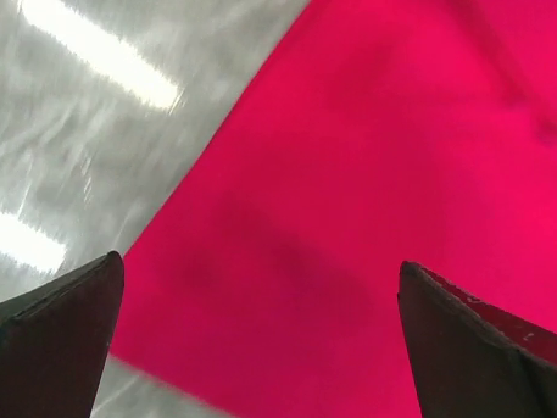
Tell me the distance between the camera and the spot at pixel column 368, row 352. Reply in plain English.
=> In camera coordinates, the spot at pixel column 368, row 352 has a depth of 29.0 cm.
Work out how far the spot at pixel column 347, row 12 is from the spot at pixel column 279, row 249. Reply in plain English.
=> A straight line from the spot at pixel column 347, row 12 to the spot at pixel column 279, row 249 would be 13.2 cm long.
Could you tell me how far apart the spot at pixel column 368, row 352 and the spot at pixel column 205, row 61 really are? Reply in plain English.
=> Between the spot at pixel column 368, row 352 and the spot at pixel column 205, row 61, the distance is 19.3 cm.
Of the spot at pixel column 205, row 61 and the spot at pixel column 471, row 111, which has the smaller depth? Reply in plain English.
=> When the spot at pixel column 205, row 61 and the spot at pixel column 471, row 111 are compared by distance to the camera, the closer is the spot at pixel column 205, row 61.
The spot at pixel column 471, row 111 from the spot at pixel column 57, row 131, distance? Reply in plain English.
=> The straight-line distance between the spot at pixel column 471, row 111 and the spot at pixel column 57, row 131 is 22.8 cm.
